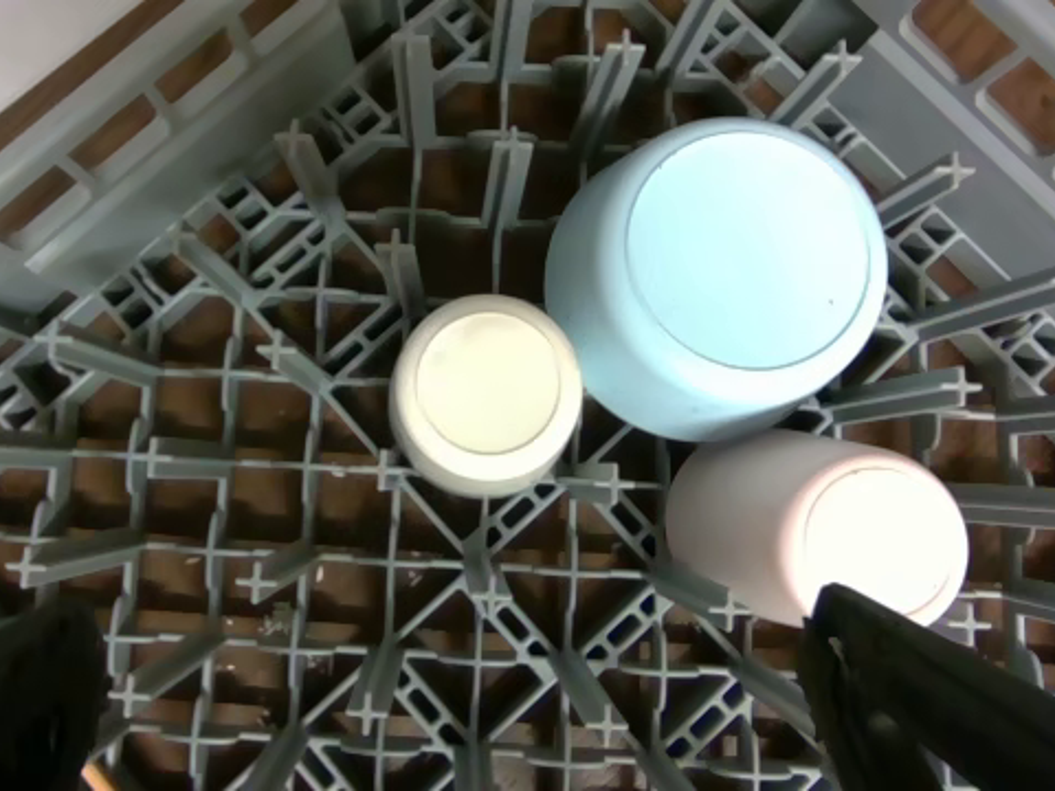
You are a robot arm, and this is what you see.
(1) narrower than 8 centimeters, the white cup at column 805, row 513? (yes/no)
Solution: Yes
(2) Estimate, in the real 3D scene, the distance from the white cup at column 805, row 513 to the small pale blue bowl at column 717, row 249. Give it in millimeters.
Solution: 88 millimeters
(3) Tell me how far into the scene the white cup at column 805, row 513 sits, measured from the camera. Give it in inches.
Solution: 8.6 inches
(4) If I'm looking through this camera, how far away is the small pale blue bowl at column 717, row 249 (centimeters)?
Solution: 23.2 centimeters
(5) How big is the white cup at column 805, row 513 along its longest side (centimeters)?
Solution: 10.2 centimeters
